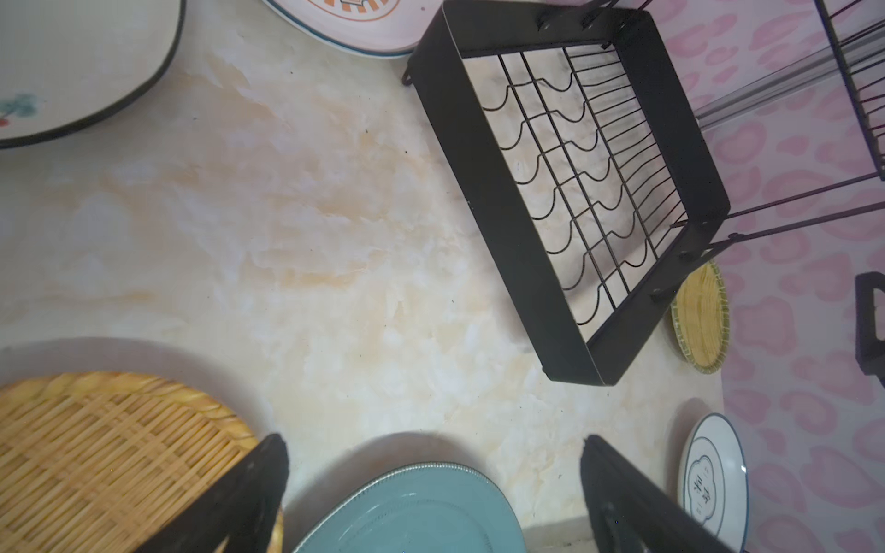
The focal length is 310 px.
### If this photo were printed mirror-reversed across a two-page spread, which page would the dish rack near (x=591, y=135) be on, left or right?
Left.

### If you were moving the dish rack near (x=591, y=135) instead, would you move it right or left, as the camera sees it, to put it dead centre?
Left.

